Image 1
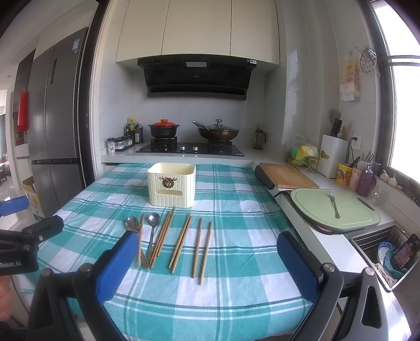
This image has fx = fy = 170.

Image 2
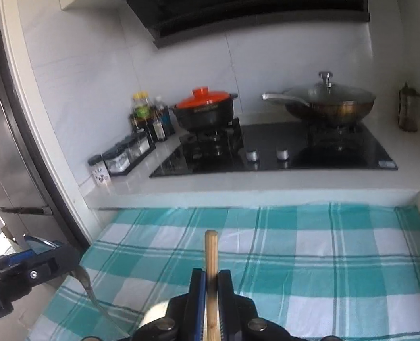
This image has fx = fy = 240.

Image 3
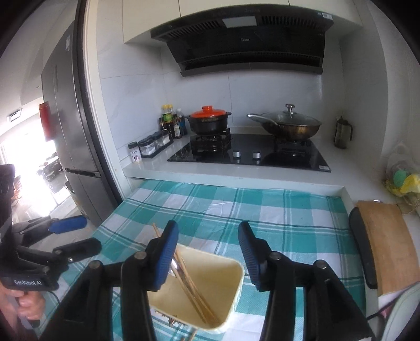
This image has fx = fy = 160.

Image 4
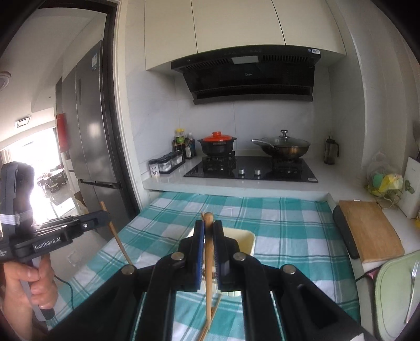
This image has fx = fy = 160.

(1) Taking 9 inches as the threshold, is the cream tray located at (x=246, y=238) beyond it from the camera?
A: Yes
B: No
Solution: A
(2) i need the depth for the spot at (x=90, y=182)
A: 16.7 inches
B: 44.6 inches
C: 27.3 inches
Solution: B
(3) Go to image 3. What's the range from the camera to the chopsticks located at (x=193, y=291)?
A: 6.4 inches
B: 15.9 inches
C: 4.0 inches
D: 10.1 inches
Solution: D
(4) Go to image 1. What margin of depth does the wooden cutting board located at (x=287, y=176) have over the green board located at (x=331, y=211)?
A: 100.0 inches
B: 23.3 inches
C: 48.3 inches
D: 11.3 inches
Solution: D
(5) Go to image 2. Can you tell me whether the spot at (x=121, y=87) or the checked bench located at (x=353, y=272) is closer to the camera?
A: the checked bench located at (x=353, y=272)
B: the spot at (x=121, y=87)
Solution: A
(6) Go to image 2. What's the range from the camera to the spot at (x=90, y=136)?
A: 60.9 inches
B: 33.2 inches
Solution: B
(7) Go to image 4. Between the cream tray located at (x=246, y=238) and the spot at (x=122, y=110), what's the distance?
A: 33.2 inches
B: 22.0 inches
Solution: A
